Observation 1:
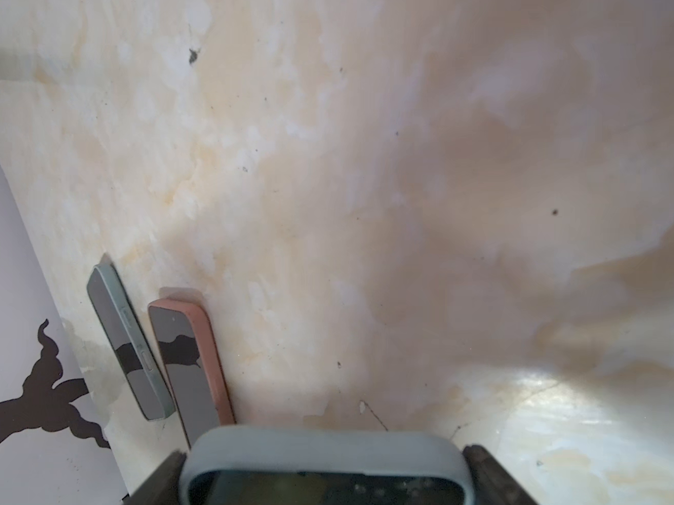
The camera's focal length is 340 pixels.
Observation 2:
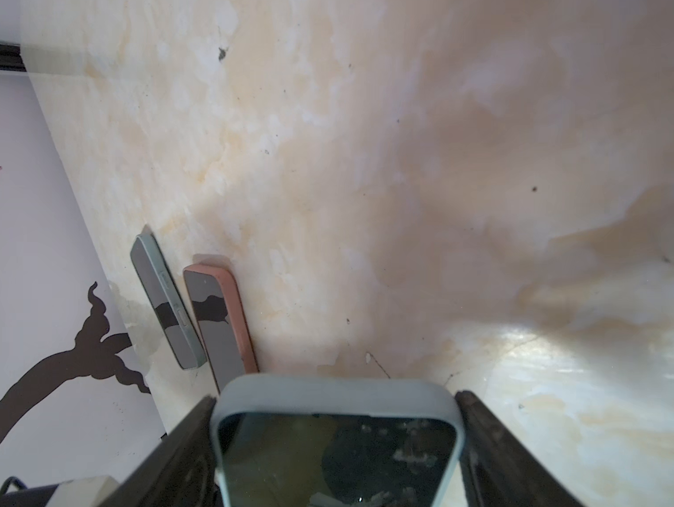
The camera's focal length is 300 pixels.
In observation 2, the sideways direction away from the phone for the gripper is right.
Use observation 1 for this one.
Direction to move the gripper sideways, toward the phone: left.
